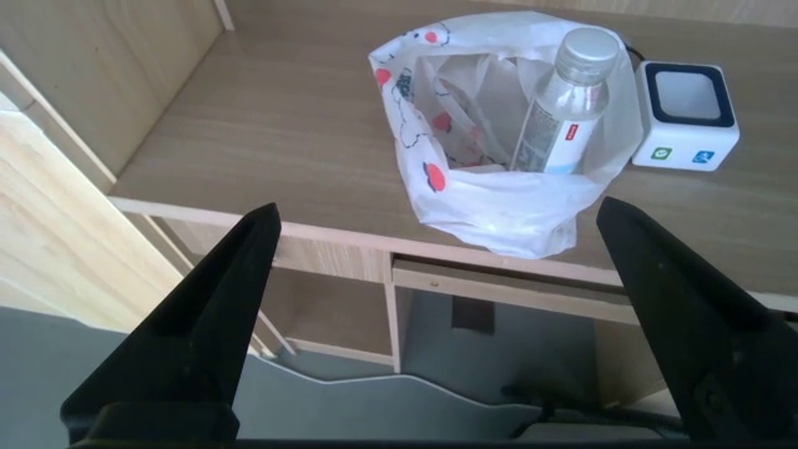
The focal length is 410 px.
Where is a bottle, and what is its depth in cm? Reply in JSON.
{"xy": [571, 91], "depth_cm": 30.0}
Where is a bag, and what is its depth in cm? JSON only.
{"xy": [461, 67], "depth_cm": 54.6}
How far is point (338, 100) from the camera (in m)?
0.544
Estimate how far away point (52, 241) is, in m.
0.611
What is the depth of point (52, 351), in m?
1.132
